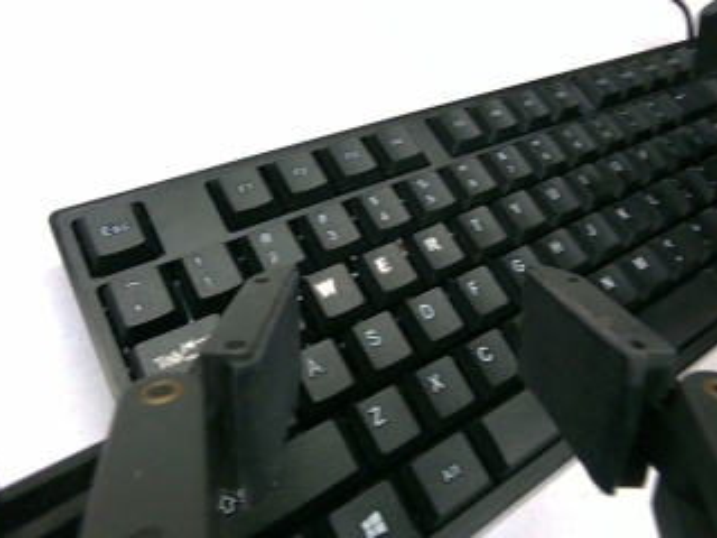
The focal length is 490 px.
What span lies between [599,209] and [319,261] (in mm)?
115

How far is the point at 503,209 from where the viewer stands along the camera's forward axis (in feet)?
0.555

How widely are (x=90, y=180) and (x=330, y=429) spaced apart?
11.6 cm

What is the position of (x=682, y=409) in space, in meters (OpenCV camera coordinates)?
(0.043, 0.018, 0.062)

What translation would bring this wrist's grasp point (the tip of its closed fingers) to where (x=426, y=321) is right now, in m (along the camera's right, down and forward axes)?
(0.007, 0.008, 0.028)

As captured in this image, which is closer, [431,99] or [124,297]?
[124,297]

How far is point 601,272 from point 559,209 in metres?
0.027

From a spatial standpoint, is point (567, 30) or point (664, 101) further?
point (567, 30)

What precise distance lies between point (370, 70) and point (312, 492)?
179mm

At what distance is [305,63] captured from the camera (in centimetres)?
21.4

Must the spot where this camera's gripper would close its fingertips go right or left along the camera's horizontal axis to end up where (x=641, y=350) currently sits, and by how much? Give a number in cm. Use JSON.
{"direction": "right", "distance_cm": 2.7}

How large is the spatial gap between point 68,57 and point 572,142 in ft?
0.653

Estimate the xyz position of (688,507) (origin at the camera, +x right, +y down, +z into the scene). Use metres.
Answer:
(0.041, 0.030, 0.059)

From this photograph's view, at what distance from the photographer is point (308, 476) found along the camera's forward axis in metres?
0.116

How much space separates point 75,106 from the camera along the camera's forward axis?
6.99 inches

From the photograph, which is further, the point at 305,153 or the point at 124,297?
the point at 305,153

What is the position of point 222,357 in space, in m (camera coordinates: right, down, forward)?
(-0.019, 0.012, 0.069)

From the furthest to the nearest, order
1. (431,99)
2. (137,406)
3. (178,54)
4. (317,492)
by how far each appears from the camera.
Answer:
(431,99) > (178,54) > (317,492) > (137,406)

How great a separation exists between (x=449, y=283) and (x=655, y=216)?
0.314 ft

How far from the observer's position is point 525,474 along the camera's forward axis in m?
0.132

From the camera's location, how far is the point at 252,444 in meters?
0.071

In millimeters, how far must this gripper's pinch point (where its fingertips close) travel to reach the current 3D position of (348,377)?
31

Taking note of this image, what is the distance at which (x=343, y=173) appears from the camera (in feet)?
0.522

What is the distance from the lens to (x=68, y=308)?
14.3cm

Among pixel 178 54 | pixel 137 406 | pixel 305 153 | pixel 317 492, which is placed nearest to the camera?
pixel 137 406

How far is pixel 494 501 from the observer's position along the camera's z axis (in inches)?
4.99

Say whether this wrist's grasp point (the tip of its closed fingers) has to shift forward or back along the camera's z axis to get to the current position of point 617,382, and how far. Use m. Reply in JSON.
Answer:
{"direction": "back", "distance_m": 0.044}
